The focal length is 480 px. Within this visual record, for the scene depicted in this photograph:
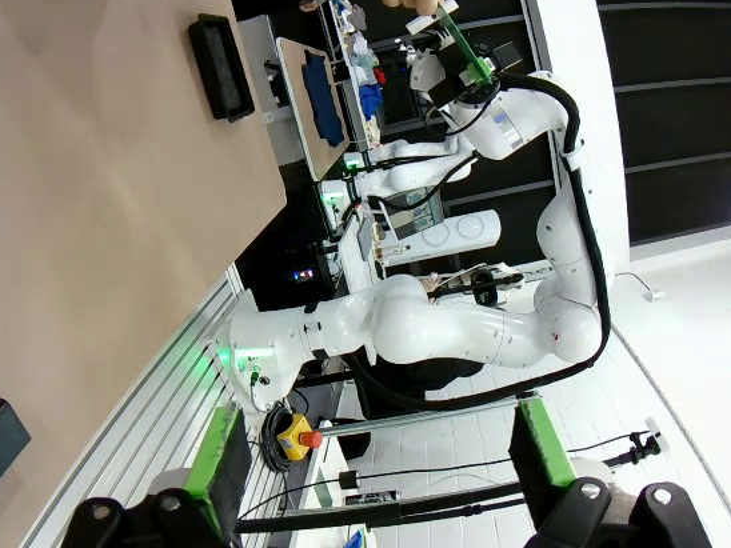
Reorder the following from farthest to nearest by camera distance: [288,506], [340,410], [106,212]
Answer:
[340,410] → [288,506] → [106,212]

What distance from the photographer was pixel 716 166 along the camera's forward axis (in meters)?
4.50

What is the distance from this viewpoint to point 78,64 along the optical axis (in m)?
0.39

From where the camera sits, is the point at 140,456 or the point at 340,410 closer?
the point at 140,456

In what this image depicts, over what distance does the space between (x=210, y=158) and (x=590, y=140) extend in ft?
14.80

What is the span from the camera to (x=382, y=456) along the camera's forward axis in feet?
10.91

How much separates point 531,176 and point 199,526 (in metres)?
5.09

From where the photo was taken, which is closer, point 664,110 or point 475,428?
point 475,428

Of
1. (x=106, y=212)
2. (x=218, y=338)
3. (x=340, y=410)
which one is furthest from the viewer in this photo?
(x=340, y=410)

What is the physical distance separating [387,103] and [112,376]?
14.802 feet

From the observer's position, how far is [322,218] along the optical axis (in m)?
1.96

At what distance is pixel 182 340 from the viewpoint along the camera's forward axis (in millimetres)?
767

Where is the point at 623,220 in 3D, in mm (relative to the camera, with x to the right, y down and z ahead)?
(2716, -569, 4582)

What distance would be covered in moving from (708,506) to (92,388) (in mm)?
2949

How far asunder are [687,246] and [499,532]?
13.761 ft

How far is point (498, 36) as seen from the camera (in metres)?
4.22

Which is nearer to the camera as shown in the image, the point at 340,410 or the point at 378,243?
the point at 378,243

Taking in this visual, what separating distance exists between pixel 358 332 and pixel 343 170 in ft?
5.26

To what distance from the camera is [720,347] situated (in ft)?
10.26

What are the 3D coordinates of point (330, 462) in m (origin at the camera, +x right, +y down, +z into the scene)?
(-0.094, 0.486, 1.187)

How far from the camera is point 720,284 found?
388.7cm

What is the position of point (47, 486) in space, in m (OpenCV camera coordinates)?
(-0.231, 0.151, 0.271)

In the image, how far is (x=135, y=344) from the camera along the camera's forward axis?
0.43m
